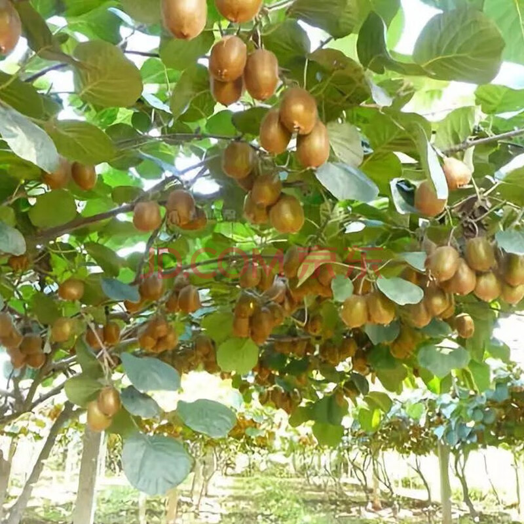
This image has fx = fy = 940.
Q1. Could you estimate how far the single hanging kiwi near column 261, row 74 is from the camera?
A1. About 114.5 centimetres.

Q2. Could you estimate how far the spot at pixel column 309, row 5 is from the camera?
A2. About 119.1 centimetres.

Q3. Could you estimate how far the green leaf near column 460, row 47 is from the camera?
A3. About 121.7 centimetres.

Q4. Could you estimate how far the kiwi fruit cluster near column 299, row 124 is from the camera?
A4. About 119.0 centimetres.

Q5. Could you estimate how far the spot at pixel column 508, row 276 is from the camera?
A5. About 155.8 centimetres.

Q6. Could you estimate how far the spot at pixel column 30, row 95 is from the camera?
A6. About 126.2 centimetres.

